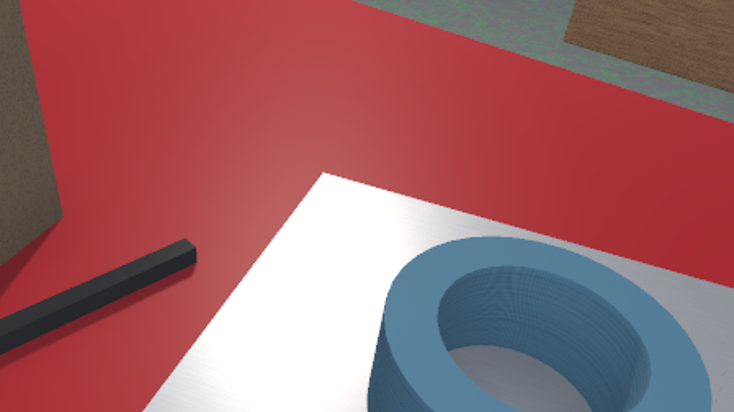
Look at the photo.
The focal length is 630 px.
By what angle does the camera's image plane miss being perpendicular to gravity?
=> 55 deg
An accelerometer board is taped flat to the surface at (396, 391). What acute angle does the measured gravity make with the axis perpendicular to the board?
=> 90 deg
